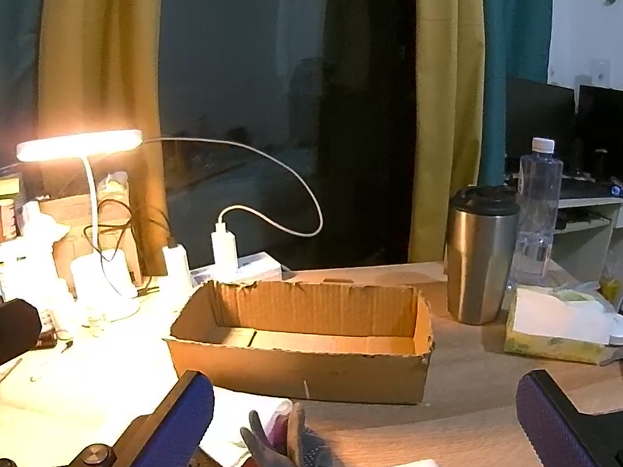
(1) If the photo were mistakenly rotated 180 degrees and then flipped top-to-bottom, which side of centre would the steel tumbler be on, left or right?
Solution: left
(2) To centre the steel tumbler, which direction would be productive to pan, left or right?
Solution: right
